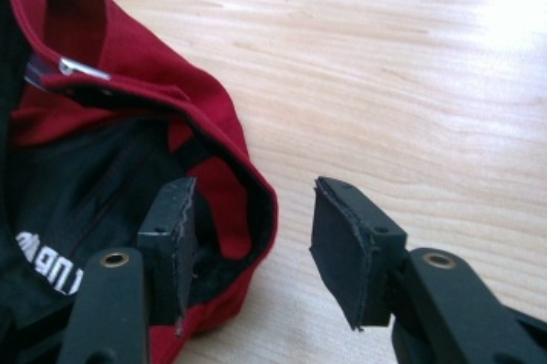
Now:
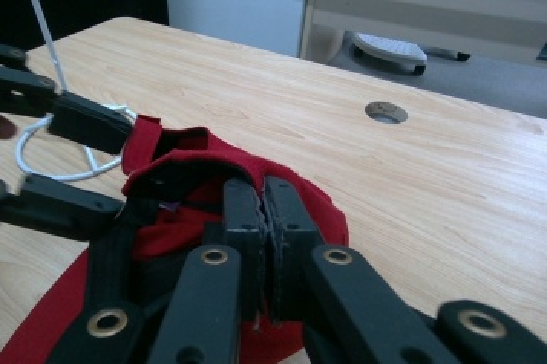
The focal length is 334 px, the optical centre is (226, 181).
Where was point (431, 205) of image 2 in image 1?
[367, 50]
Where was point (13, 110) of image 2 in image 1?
moved
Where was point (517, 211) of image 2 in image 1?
[461, 40]
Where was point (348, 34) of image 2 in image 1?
out of view
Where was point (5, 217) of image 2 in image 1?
moved
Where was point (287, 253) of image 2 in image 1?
on the gripper
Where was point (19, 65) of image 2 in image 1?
moved
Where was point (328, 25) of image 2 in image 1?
out of view
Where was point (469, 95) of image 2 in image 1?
out of view
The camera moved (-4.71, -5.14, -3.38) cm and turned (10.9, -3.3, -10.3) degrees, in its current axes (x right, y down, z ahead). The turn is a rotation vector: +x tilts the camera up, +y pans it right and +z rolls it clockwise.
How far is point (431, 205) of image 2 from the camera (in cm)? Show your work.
Match in image 1: (367, 50)
Lens distortion: small
Corrected for the turn = (367, 50) rotated by (-10.9, 3.3, 10.3) degrees = (398, 144)
Disparity in y = 144 - 205 = -61 px
Pixels from centre = 144 - 181 = -37 px
Depth = (focal length · move down - pixels from centre · move ahead) / disparity = (334 · (-5.14) - (-37) · (-3.38)) / (-61) = (-1716.76 - 125.06) / (-61) = -1841.82 / (-61) = 30.2 cm
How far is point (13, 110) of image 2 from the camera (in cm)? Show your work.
Match in image 1: it moved, so can't triangulate
Depth ≈ 16.2 cm
